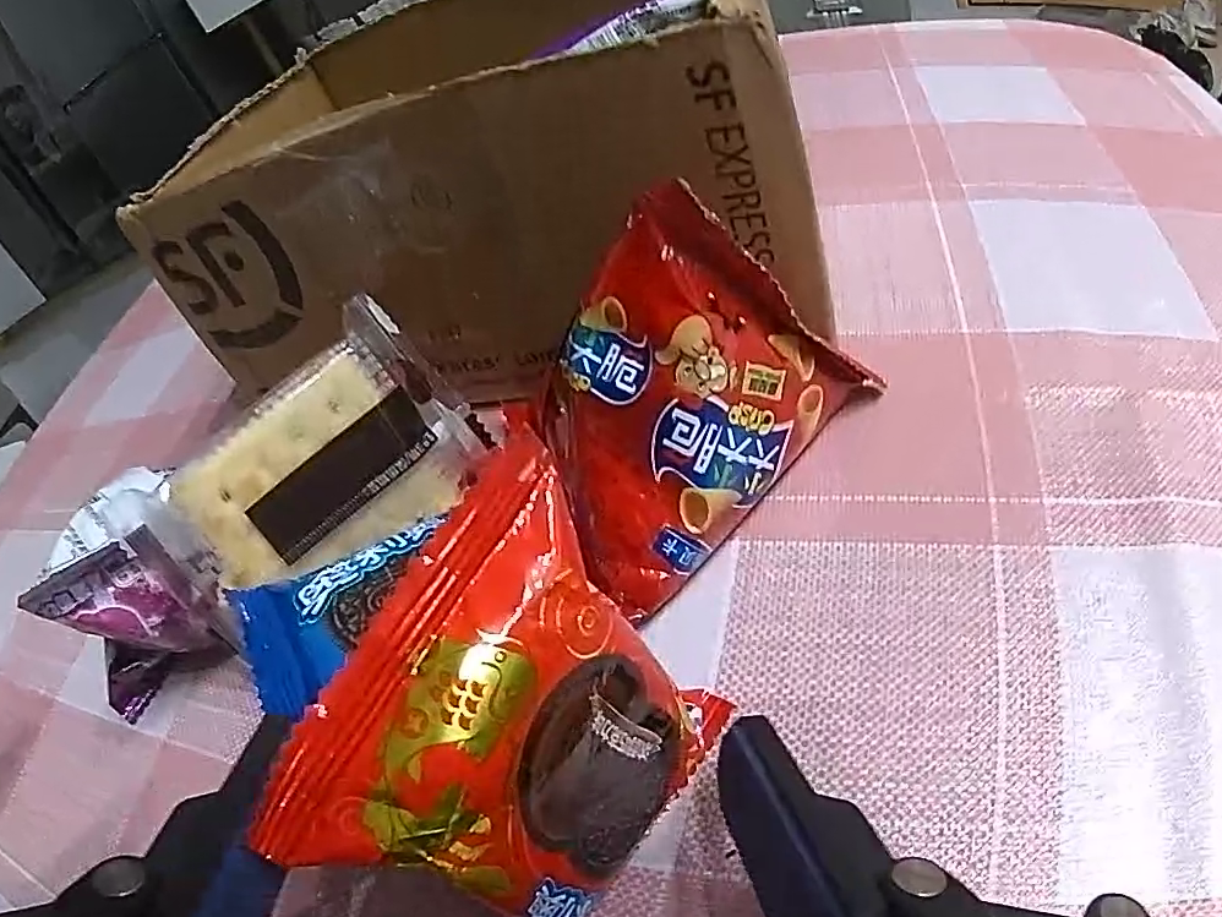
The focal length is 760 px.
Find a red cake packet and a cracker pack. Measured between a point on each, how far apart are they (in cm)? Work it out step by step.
Red cake packet: pixel (479, 748), depth: about 10.6 cm
Cracker pack: pixel (306, 457), depth: about 19.6 cm
Offset across the image: about 7.3 cm
Depth offset = 19.6 - 10.6 = 9.0 cm
Distance = sqrt(offset across the image^2 + depth offset^2) = sqrt(7.3^2 + 9.0^2) = 11.6 cm
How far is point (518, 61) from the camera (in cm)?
30.1
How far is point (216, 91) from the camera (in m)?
1.98
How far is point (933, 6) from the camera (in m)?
1.65
